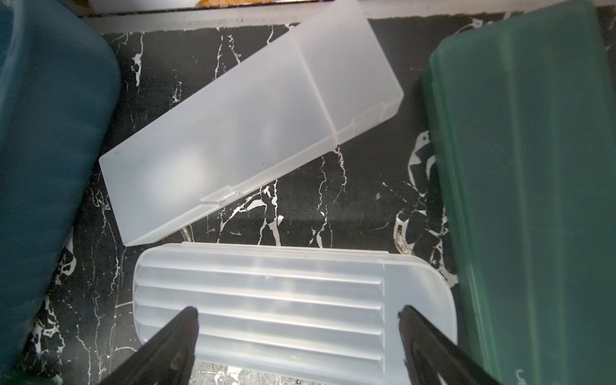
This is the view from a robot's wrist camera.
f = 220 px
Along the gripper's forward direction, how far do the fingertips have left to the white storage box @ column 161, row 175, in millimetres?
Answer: 82 mm
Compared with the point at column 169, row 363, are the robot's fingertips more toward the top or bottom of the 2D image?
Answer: top
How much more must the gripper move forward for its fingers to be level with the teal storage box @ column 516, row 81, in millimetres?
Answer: 61 mm
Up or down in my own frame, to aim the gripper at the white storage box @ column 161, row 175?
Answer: up
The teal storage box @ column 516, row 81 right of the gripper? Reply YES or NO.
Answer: YES
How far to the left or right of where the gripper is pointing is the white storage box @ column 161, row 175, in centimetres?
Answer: left: 10.0 cm
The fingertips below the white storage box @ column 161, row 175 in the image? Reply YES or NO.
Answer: YES
